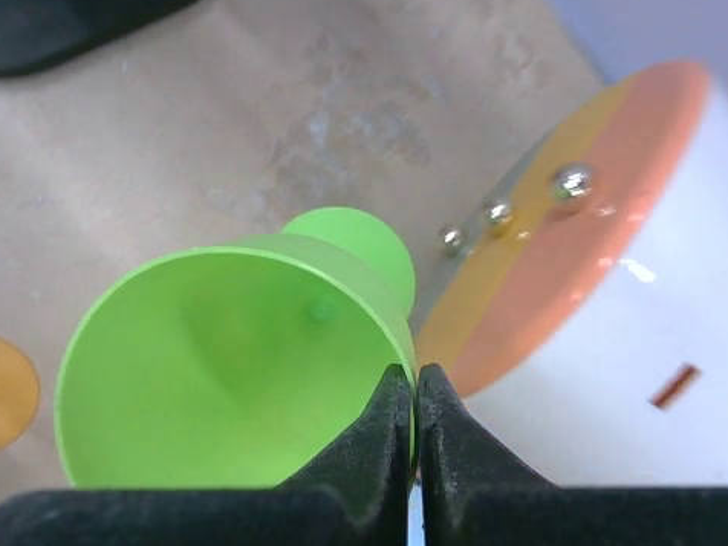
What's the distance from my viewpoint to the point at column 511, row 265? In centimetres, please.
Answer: Approximately 29.5 cm.
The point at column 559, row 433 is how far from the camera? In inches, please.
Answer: It's 10.0 in away.
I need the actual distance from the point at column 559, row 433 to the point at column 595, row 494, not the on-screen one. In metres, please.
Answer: Best guess: 0.241 m.
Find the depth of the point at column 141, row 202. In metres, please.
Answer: Estimated at 0.433 m.
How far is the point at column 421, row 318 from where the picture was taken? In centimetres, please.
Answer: I'd say 38.2 cm.
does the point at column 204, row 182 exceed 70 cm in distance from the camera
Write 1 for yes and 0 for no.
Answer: 0
